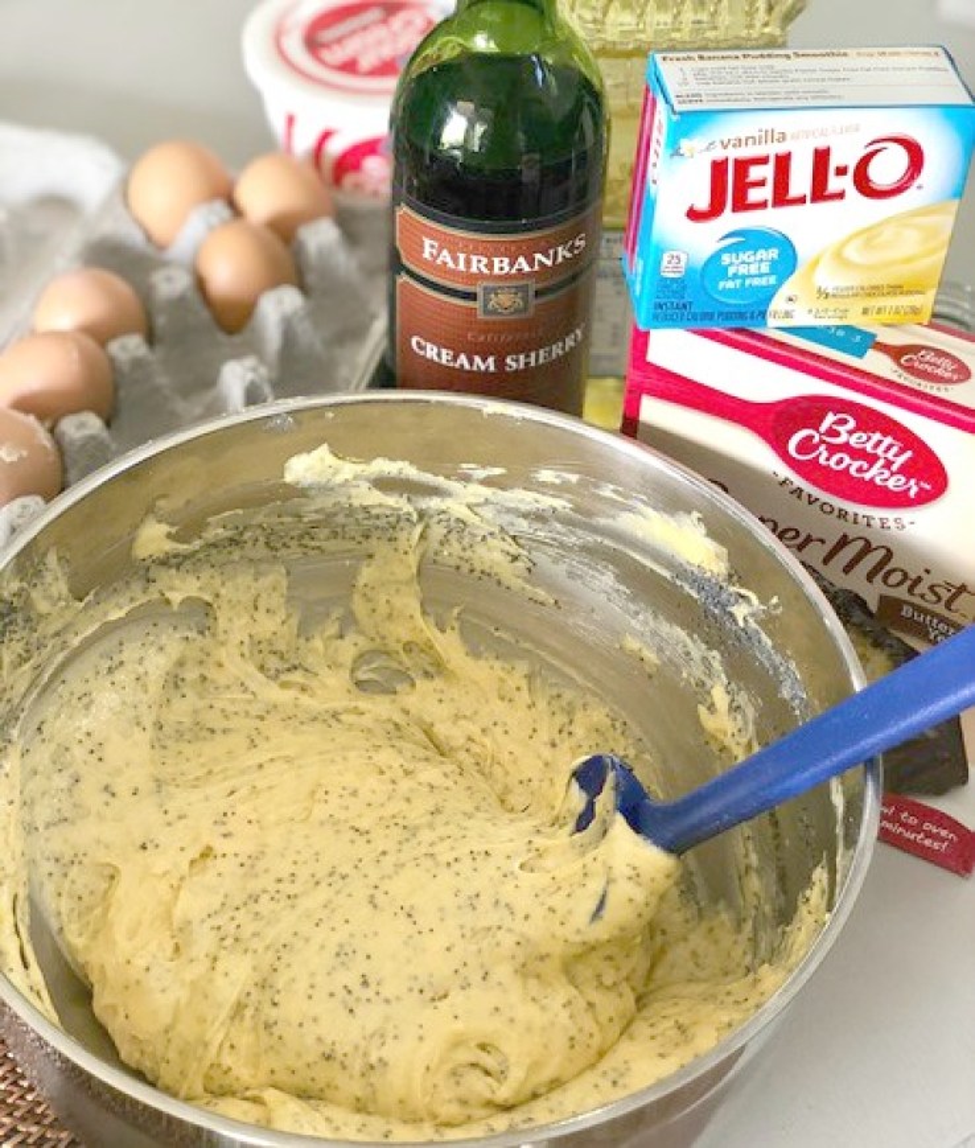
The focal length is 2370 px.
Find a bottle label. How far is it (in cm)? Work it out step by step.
Position in the image: (494, 304)
Edge pixels: (397, 283), (587, 325)
Size in the image = √((587 − 397)² + (325 − 283)²) = 195 px
Physical size ≈ 6.9 cm
Depth = focal length × physical size ÷ size in the image = 2370 × 6.9 ÷ 195 = 83.9 cm
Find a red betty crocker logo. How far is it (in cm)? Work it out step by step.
Position in the image: (855, 452)
Edge pixels: (769, 418), (946, 489)
Size in the image = √((946 − 769)² + (489 − 418)²) = 191 px
Physical size ≈ 6.5 cm
Depth = focal length × physical size ÷ size in the image = 2370 × 6.5 ÷ 191 = 80.7 cm
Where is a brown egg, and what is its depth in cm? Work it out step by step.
Position in the image: (91, 305)
Edge pixels: (37, 300), (144, 311)
Size in the image = √((144 − 37)² + (311 − 300)²) = 108 px
Physical size ≈ 4.3 cm
Depth = focal length × physical size ÷ size in the image = 2370 × 4.3 ÷ 108 = 94.4 cm
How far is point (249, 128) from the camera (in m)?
1.15
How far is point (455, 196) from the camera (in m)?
0.82
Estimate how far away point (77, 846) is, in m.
0.81
